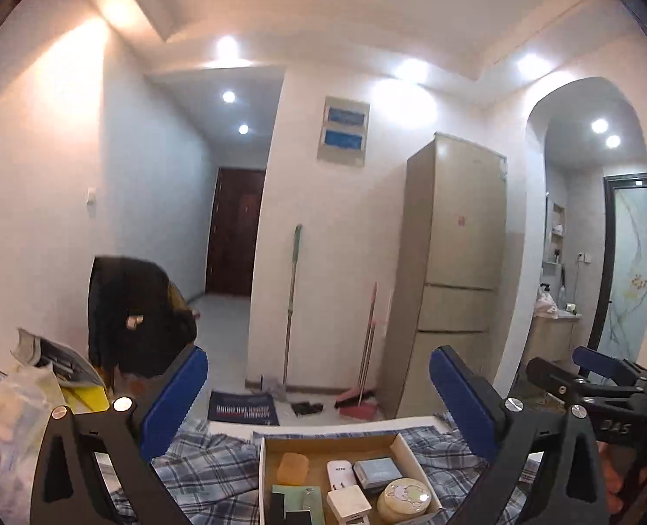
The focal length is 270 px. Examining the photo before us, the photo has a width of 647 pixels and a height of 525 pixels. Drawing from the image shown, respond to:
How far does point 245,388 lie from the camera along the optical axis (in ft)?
5.698

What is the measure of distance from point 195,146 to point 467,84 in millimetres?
3216

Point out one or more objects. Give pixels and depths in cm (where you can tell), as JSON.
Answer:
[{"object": "orange block", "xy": [292, 467], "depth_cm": 31.7}, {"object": "grey-blue box", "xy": [376, 472], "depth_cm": 30.2}, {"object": "round cartoon tin", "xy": [403, 500]}, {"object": "open cardboard box", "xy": [261, 475], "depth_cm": 27.3}, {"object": "white adapter", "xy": [349, 506]}, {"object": "white charger", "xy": [340, 472], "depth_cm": 32.0}]

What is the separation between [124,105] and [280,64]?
1285 millimetres

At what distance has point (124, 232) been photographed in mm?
1835

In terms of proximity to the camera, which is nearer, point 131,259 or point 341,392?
point 131,259

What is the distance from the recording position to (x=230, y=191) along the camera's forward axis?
4179 mm

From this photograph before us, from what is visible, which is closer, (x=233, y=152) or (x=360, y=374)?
(x=360, y=374)

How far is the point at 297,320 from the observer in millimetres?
1742

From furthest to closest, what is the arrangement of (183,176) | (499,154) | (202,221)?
1. (202,221)
2. (183,176)
3. (499,154)

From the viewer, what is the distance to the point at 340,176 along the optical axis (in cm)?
171.4

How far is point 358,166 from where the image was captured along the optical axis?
1717mm

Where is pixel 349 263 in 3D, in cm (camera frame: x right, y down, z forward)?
(16.7, 0.6, 175.2)

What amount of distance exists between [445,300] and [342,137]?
1234 millimetres

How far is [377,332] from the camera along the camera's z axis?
178.6 cm

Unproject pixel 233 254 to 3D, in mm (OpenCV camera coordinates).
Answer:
(-1478, -141, 4239)

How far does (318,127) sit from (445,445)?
6.007 ft

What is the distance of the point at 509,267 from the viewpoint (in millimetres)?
1530
